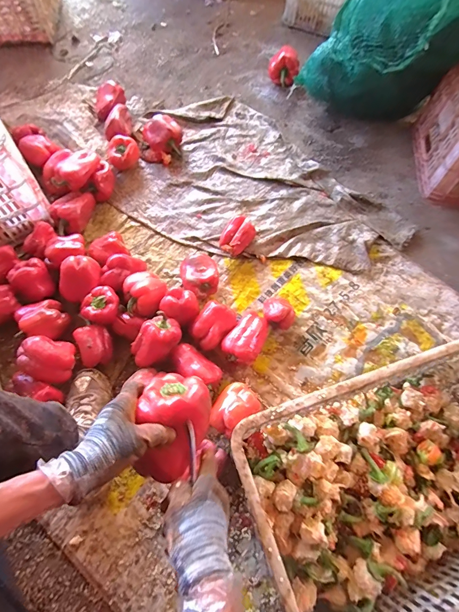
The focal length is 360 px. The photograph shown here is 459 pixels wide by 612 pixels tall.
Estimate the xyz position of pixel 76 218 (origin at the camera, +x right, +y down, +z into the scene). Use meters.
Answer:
(-0.413, -0.237, 0.984)

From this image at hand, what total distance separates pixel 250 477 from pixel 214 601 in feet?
0.651

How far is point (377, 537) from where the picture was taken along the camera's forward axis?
625 millimetres

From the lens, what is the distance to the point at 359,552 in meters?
0.620

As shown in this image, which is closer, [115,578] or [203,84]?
[115,578]

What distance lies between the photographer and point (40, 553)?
70.7 centimetres

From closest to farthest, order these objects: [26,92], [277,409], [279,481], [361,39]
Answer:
[277,409], [279,481], [361,39], [26,92]

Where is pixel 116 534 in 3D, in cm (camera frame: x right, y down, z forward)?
(-22.4, 45.2, 71.8)

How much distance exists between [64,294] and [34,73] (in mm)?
955

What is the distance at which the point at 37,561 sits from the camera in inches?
27.64

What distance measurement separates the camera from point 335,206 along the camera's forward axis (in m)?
1.058

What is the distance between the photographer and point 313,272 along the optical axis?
96.7 cm

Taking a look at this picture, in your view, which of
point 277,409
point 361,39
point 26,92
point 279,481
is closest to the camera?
point 277,409

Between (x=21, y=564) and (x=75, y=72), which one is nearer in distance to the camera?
(x=21, y=564)

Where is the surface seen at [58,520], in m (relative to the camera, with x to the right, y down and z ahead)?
(-0.341, 0.429, 0.726)

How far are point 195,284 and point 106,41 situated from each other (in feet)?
3.659

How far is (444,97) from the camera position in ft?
3.475

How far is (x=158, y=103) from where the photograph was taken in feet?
4.037

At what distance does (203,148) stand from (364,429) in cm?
92.9

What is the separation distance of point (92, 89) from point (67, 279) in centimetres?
76.5

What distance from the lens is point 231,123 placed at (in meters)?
1.188

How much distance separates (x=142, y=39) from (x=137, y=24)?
9.8cm
